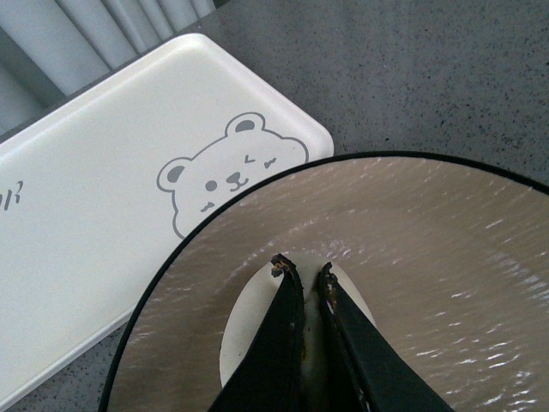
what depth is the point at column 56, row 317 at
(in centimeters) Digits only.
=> 23.2
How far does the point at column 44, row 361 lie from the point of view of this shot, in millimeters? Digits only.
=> 216
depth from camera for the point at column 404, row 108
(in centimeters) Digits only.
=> 25.5
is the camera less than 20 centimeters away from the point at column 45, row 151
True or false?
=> False.
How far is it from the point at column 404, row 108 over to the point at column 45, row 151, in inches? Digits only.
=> 13.6
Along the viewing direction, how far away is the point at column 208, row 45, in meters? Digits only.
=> 0.366
